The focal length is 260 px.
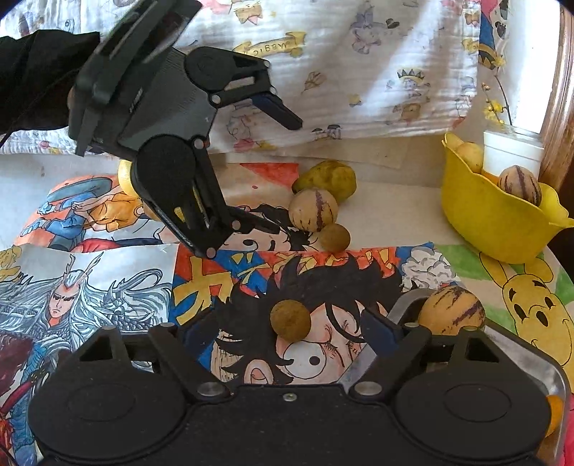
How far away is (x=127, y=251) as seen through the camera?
21.2 centimetres

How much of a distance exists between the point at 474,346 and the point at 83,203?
378mm

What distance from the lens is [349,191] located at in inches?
11.60

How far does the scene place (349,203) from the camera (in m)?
0.32

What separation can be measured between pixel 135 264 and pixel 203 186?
99 mm

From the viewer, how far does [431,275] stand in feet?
0.78

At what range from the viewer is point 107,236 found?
0.23 m

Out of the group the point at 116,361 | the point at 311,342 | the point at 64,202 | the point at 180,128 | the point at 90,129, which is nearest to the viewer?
the point at 116,361

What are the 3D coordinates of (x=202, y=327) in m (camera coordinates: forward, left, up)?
(0.107, 0.037, -0.034)

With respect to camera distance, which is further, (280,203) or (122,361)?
(280,203)

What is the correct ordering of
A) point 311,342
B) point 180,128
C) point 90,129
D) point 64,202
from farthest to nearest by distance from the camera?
point 64,202, point 311,342, point 180,128, point 90,129

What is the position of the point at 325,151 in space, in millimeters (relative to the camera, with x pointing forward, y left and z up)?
(331, -47, 126)

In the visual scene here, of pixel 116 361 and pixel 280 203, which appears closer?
pixel 116 361

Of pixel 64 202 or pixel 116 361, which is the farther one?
pixel 64 202

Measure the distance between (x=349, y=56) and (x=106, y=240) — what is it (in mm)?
331

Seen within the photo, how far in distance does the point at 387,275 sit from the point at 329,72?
8.97 inches

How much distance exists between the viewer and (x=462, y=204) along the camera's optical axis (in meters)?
0.26

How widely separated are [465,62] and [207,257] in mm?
385

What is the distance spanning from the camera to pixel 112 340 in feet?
0.23

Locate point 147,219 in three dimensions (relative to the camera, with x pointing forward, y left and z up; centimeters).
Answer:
(25.7, 15.2, 3.1)

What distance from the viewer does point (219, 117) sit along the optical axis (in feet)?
0.86

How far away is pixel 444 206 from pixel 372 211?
10.0 cm

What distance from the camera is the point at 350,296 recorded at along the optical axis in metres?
0.21
